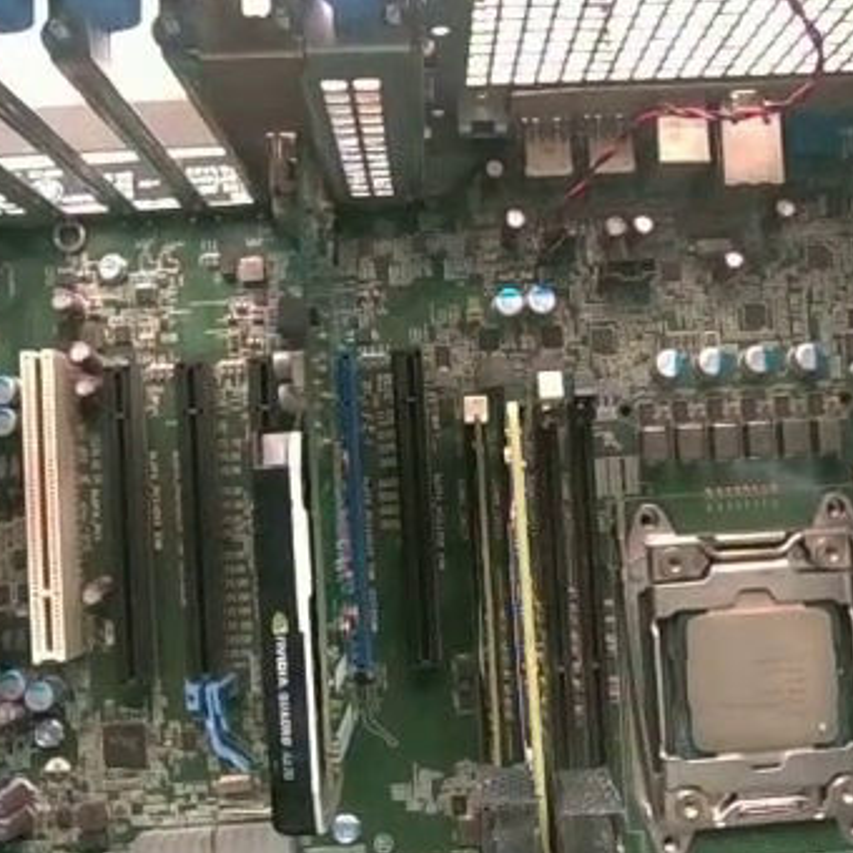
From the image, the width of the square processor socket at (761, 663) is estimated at four centimetres.
